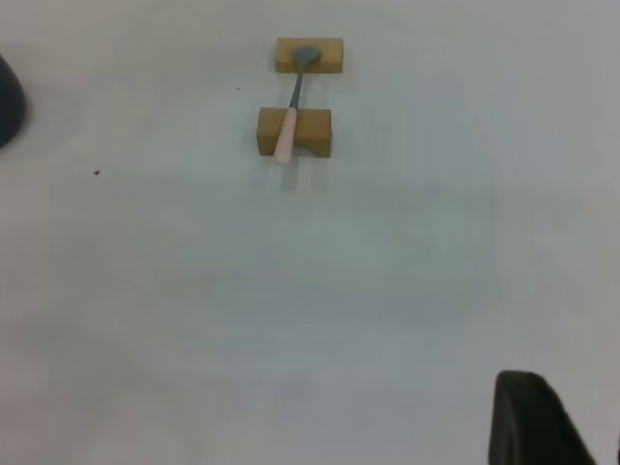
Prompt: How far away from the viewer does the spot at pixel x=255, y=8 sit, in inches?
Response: 27.3 inches

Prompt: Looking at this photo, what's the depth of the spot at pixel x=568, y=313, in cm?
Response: 51.0 centimeters

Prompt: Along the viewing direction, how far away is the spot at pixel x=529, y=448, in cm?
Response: 9.5 centimeters

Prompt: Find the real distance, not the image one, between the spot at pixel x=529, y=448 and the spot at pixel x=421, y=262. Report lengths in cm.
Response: 44.5 centimeters

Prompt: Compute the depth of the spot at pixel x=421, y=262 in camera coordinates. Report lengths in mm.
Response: 536 millimeters

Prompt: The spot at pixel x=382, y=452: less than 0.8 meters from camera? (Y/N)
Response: Y

